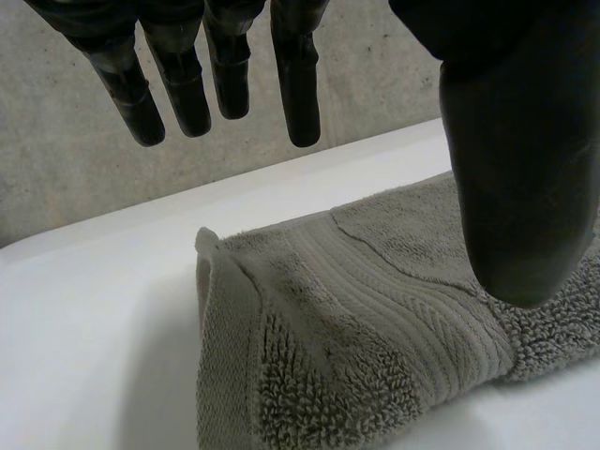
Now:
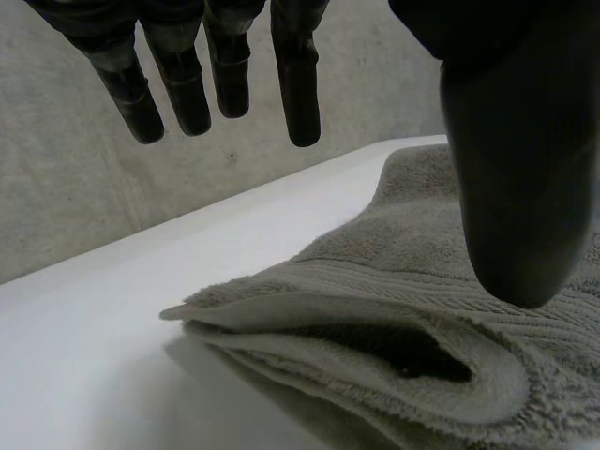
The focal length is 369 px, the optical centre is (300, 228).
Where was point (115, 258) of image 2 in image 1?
[326, 163]
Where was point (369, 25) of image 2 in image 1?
out of view
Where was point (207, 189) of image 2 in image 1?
[398, 113]
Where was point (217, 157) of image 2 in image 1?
[412, 80]
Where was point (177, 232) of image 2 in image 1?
[378, 147]
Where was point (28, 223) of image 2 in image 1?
[252, 128]
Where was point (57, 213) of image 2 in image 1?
[273, 121]
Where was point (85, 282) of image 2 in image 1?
[309, 178]
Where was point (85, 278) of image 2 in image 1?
[307, 175]
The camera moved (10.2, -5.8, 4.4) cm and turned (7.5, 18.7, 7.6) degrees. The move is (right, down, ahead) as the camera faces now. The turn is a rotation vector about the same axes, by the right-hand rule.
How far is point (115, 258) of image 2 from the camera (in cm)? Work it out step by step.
In image 1: (326, 163)
Lens distortion: small
Corrected for the turn = (326, 163) rotated by (-7.5, -18.7, -7.6) degrees = (198, 216)
Disparity in x = 198 - 115 = 83 px
Pixels from centre = 198 - 300 = -102 px
Depth = (focal length * move right - pixels from centre * move ahead) / disparity = (369 * 10.2 - (-102) * 4.4) / 83 = (3763.8 - (-448.8)) / 83 = 4212.6 / 83 = 50.8 cm
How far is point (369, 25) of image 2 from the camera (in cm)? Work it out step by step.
In image 1: out of view, so can't triangulate
Estimated depth: about 90.9 cm
